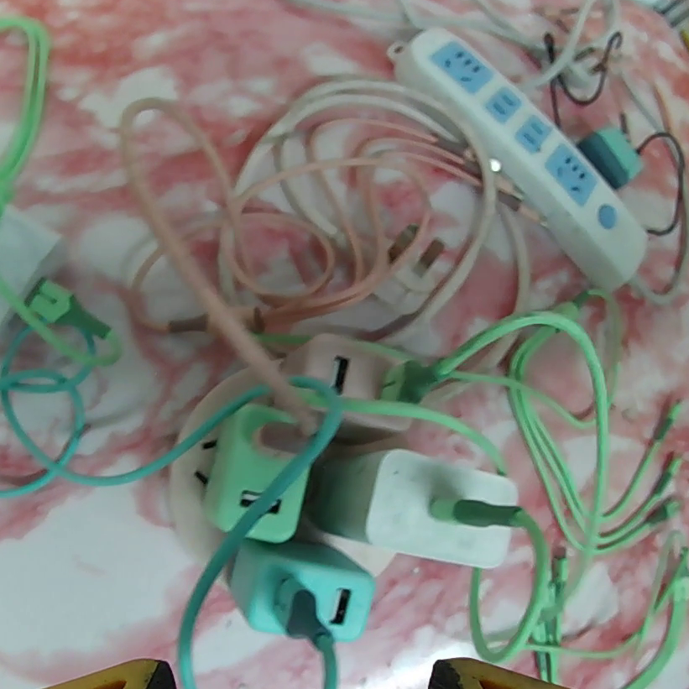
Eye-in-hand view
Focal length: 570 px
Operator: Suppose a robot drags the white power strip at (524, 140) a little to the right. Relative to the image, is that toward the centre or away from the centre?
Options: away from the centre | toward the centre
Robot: away from the centre
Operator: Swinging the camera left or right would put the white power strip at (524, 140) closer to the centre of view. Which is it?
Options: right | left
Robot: right
